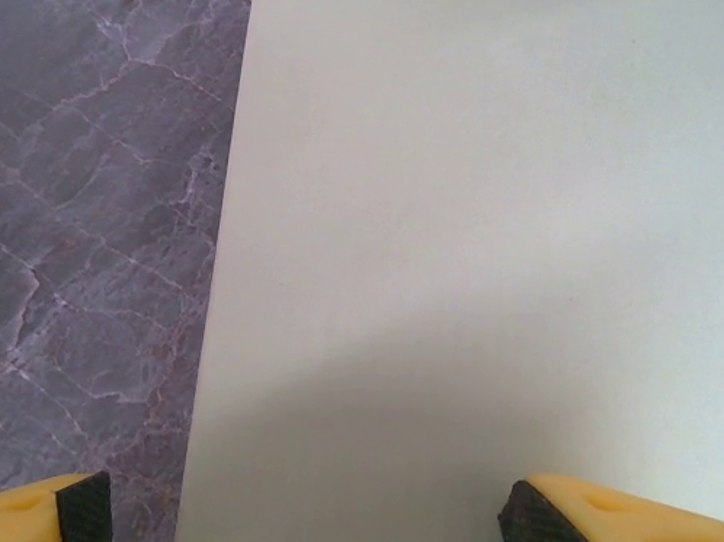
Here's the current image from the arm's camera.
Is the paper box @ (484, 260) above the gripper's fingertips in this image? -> yes
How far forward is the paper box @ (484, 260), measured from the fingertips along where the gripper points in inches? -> approximately 0.8 inches
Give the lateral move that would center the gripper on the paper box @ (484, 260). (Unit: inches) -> 1.2 inches right
